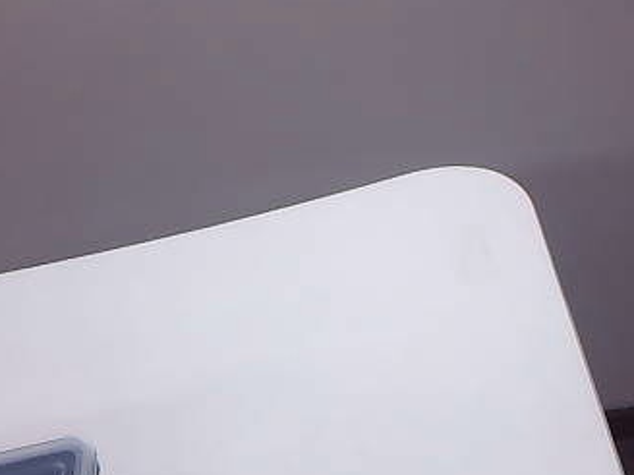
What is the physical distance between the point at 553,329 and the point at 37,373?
0.24 m

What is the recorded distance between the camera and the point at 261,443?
1.202 ft

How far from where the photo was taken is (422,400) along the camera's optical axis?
365mm

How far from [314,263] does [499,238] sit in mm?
95

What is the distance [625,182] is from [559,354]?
23.08 inches

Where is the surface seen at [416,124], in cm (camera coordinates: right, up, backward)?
(9.9, 11.2, -86.3)

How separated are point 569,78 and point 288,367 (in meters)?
0.54

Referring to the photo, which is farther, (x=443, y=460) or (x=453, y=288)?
(x=453, y=288)

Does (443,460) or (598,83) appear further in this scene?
(598,83)

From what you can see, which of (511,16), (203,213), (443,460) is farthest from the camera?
(203,213)

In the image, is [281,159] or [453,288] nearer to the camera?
[453,288]

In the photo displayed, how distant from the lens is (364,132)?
2.858 ft

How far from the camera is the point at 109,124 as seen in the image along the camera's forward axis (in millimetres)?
867

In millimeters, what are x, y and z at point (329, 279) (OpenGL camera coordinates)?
(6, -21, -438)

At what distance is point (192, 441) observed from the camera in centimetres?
37.5

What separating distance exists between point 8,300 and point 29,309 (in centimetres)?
1.8

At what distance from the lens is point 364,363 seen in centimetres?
38.9

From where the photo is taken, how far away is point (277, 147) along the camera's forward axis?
0.88m

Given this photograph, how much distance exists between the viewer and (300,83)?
2.747 ft

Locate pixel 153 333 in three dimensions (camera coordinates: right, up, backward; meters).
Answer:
(-0.079, -0.046, -0.434)

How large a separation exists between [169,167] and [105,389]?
0.51m

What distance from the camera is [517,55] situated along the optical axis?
2.668 feet

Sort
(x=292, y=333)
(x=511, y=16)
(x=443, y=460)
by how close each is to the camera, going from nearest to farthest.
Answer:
(x=443, y=460) < (x=292, y=333) < (x=511, y=16)
